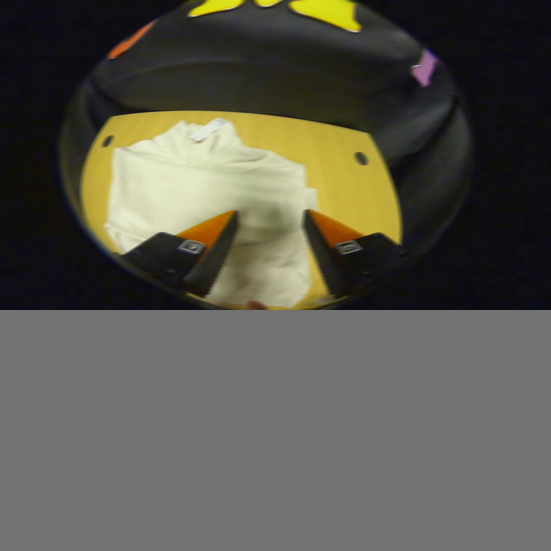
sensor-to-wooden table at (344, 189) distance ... 33 cm
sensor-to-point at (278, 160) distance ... 33 cm
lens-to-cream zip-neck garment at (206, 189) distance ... 24 cm
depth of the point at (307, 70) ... 26 cm
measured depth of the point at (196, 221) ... 20 cm
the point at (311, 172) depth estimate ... 34 cm
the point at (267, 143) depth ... 36 cm
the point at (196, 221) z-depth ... 20 cm
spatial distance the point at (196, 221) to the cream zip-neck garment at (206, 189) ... 8 cm
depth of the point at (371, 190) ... 35 cm
